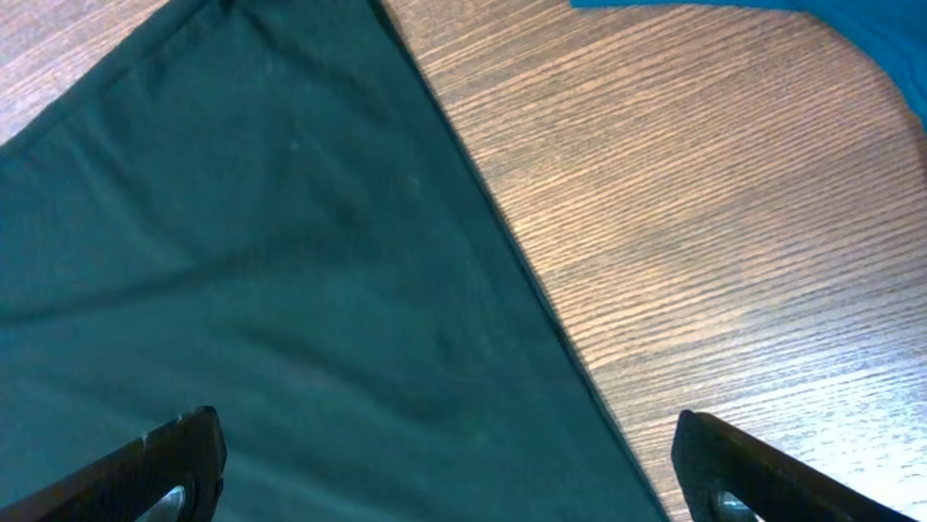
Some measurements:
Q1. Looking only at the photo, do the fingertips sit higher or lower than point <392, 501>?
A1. higher

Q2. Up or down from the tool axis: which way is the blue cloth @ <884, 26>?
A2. up

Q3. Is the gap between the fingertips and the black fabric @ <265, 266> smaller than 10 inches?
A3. yes

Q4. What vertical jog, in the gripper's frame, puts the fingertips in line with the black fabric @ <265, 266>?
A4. 1.4 inches down

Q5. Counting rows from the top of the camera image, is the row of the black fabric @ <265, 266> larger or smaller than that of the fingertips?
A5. smaller

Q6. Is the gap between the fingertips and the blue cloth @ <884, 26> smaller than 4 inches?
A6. no

